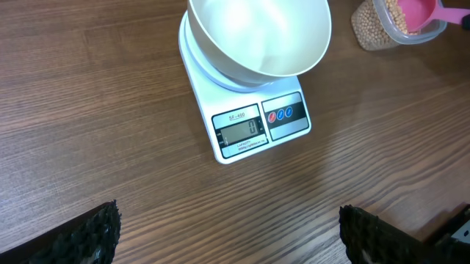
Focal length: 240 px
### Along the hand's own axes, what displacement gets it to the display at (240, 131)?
6 mm right / 59 mm down / 200 mm forward

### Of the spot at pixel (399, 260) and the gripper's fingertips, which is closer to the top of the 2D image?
the gripper's fingertips

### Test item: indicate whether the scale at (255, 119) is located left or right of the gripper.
right

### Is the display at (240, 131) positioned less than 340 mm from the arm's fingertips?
yes

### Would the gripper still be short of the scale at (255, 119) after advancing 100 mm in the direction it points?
yes

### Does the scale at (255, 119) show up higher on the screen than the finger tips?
yes

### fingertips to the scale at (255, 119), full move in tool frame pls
26 mm right / 49 mm down / 215 mm forward

